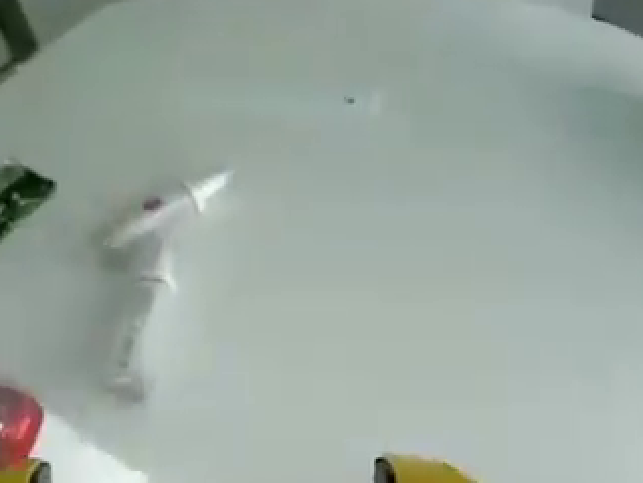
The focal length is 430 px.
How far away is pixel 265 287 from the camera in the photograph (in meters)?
0.302

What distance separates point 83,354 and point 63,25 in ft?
9.760

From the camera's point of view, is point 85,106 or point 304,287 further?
point 85,106

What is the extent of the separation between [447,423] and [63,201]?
0.400 m

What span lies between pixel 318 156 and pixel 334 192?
53mm

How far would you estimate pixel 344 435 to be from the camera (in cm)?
23.2

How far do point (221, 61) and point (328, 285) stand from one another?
1.353 ft

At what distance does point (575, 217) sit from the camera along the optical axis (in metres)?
0.345

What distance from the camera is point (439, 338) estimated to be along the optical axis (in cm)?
27.3

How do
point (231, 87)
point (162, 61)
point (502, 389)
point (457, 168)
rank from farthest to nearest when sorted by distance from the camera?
point (162, 61), point (231, 87), point (457, 168), point (502, 389)

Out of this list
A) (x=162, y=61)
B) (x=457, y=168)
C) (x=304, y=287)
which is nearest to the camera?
(x=304, y=287)

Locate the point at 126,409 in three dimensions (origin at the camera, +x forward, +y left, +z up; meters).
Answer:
(0.239, 0.122, -0.109)

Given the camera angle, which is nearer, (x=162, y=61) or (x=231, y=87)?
(x=231, y=87)

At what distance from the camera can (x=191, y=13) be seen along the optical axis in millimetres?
753

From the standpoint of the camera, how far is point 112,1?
83.84 inches

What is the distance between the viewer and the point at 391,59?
0.541 m

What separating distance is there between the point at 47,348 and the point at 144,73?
0.455 metres

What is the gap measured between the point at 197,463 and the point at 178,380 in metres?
0.058

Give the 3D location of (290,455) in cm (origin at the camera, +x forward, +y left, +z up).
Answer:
(22.3, 1.3, -12.1)

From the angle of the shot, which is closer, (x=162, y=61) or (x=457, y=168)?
(x=457, y=168)

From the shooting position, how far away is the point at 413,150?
0.405 meters

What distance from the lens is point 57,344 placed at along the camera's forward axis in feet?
0.887

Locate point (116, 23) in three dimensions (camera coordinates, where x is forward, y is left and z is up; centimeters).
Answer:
(79.3, 42.2, 50.6)
